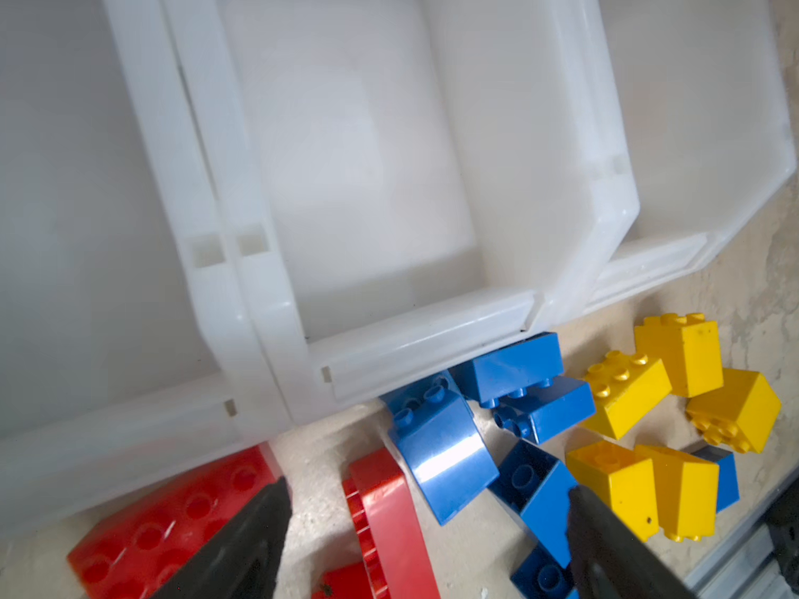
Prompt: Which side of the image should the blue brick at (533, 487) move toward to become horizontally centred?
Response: left

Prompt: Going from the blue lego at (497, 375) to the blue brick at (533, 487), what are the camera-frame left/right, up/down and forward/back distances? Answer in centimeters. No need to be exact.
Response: right: 2 cm, down: 5 cm and forward: 1 cm

